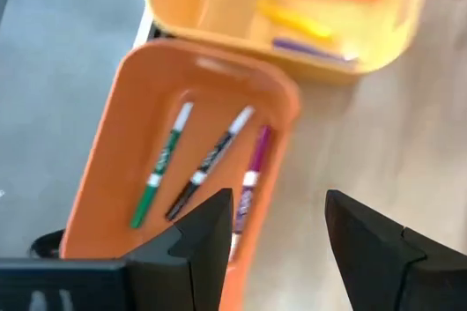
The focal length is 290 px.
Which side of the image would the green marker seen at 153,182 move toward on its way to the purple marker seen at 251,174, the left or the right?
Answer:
right
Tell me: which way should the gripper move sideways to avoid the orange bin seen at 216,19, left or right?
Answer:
right
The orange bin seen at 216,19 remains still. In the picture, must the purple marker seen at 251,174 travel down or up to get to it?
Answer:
up
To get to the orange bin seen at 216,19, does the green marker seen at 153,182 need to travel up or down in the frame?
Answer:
up
